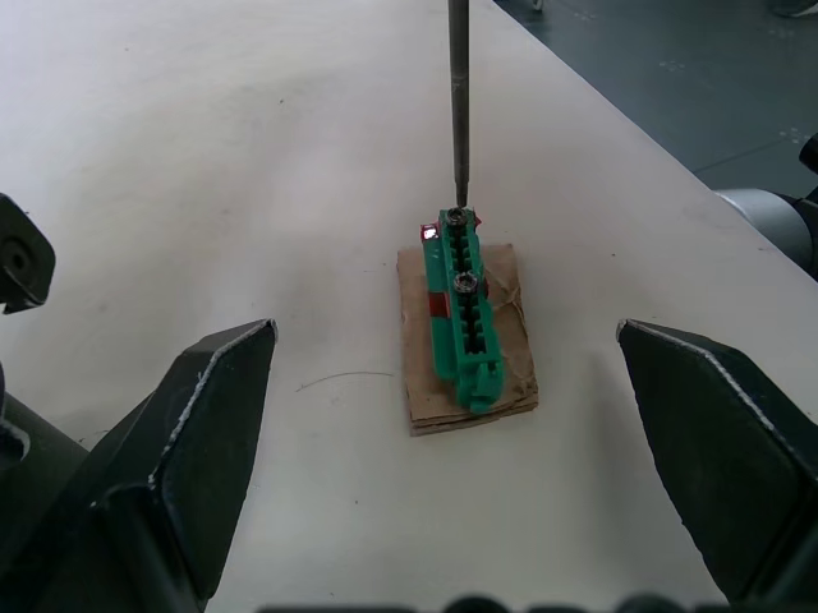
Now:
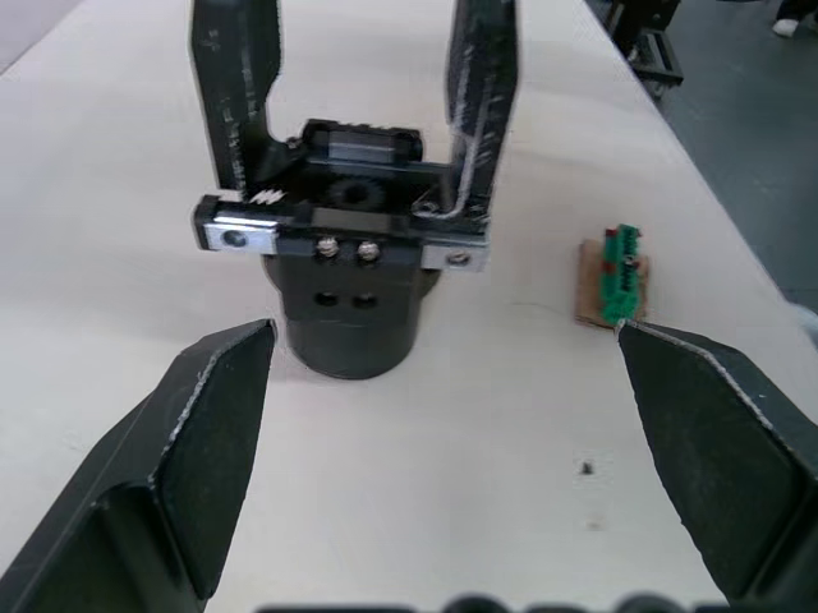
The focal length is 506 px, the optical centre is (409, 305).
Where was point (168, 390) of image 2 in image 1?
on the gripper
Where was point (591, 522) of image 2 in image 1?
out of view
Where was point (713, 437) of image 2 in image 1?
on the gripper
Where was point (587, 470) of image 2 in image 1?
out of view
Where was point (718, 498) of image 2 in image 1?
on the gripper
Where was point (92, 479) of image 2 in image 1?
on the gripper
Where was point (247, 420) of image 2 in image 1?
on the gripper
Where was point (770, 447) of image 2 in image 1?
on the gripper
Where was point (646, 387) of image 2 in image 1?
on the gripper
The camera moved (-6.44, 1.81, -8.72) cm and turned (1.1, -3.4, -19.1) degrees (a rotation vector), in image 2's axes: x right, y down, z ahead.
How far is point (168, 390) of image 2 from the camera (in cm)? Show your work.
Same point in image 1: it moves with the camera, so can't triangulate
Depth by eye ≈ 6.9 cm
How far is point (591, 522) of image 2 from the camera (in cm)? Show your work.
Same point in image 1: out of view, so can't triangulate
Depth by eye ≈ 14.2 cm
